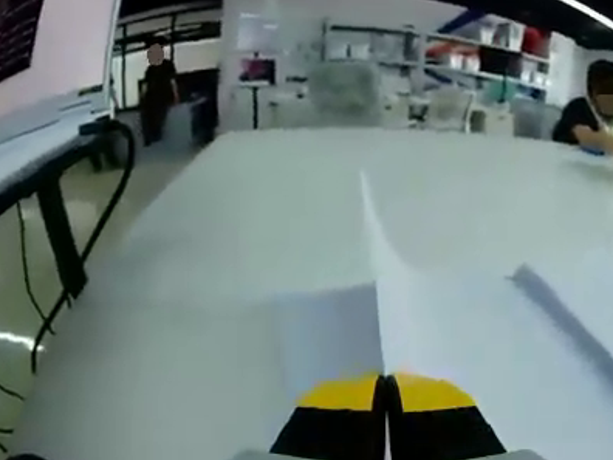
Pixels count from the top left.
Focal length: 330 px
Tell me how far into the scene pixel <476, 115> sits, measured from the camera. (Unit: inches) Roughly 105.2 inches from the viewpoint.
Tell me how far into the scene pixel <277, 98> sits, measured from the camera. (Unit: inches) Roughly 112.4 inches from the viewpoint.
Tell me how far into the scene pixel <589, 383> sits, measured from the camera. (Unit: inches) Roughly 5.4 inches from the viewpoint.
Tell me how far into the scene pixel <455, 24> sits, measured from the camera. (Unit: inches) Roughly 166.8 inches from the viewpoint.
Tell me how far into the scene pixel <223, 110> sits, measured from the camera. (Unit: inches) Roughly 181.0 inches from the viewpoint.
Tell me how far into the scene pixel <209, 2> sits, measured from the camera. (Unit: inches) Roughly 169.8 inches from the viewpoint.
